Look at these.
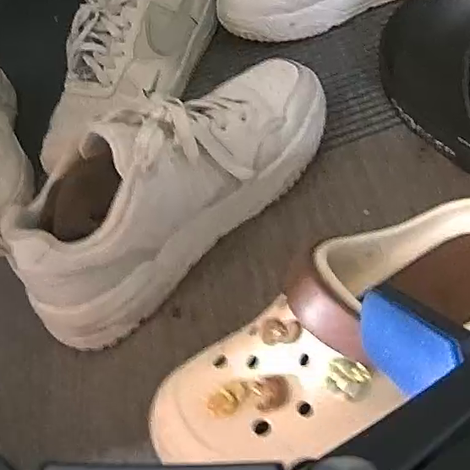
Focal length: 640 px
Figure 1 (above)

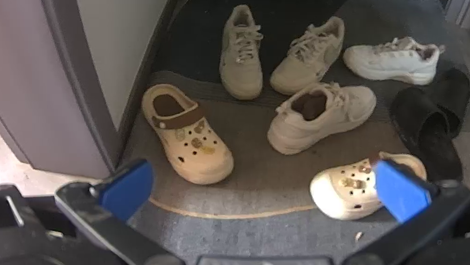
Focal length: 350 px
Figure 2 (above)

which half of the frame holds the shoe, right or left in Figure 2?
right
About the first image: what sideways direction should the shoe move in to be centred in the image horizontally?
right
